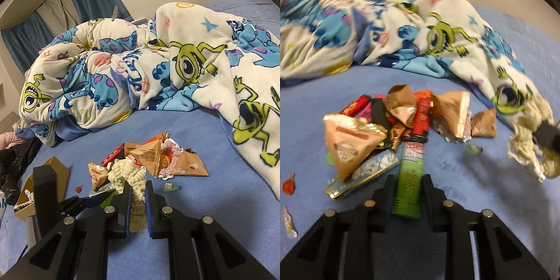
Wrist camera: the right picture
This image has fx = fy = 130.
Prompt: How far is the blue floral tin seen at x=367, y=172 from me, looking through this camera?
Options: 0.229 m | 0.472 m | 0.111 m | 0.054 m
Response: 0.111 m

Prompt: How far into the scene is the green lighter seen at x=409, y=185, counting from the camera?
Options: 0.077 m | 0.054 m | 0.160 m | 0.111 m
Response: 0.111 m

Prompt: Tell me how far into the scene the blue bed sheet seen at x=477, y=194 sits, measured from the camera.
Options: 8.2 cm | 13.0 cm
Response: 13.0 cm

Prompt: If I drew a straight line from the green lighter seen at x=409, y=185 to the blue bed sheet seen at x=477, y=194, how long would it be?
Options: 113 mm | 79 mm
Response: 79 mm

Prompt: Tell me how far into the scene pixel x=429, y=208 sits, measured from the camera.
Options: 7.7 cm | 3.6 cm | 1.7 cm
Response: 7.7 cm

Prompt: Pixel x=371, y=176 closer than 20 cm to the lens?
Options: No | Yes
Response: Yes

